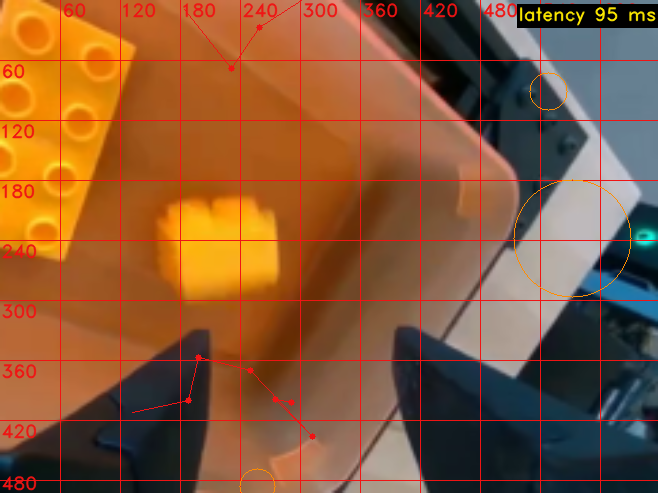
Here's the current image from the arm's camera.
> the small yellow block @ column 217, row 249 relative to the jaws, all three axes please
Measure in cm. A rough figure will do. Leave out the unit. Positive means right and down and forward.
[-2, 0, 5]
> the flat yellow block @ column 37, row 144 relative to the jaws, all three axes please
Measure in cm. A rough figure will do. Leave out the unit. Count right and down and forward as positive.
[-7, -4, 3]
